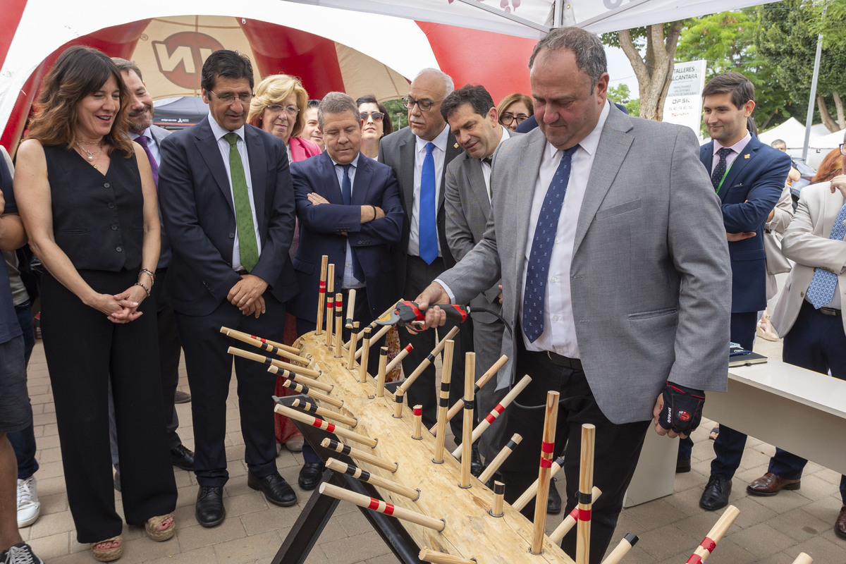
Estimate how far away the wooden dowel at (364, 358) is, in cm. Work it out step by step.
Endpoints: (368, 327), (362, 382)
True span ≈ 20.8 cm
Span in the image = √((368 - 362)² + (382 - 327)²) = 55 px
Focal length ≈ 610 px
Distance from the camera = focal length · true span / span in the image = 610 · 20.8 / 55 = 230.7 cm
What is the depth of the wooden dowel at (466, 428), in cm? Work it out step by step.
Endpoints: (470, 352), (465, 488)
True span ≈ 35.9 cm
Span in the image = √((470 - 465)² + (488 - 352)²) = 136 px
Distance from the camera = focal length · true span / span in the image = 610 · 35.9 / 136 = 161.0 cm
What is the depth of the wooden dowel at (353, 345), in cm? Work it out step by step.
Endpoints: (356, 321), (349, 369)
True span ≈ 19.2 cm
Span in the image = √((356 - 349)² + (369 - 321)²) = 49 px
Distance from the camera = focal length · true span / span in the image = 610 · 19.2 / 49 = 239.0 cm
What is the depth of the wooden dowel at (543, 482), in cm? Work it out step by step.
Endpoints: (554, 391), (535, 554)
True span ≈ 36.4 cm
Span in the image = √((554 - 535)² + (554 - 391)²) = 164 px
Distance from the camera = focal length · true span / span in the image = 610 · 36.4 / 164 = 135.4 cm
